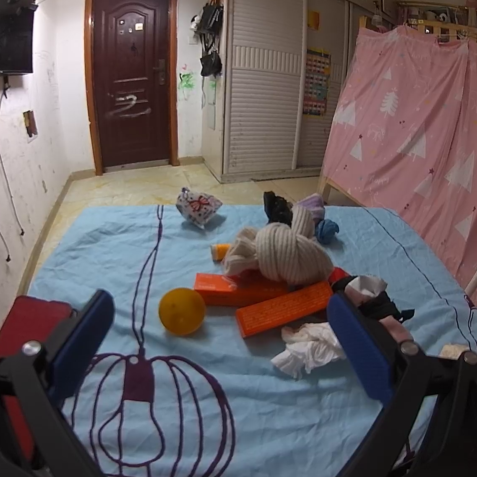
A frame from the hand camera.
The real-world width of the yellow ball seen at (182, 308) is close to 40 millimetres.
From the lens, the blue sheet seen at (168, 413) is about 151 millimetres away.
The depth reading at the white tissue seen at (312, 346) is 179 millimetres.
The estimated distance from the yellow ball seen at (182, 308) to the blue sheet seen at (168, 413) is 88 millimetres.
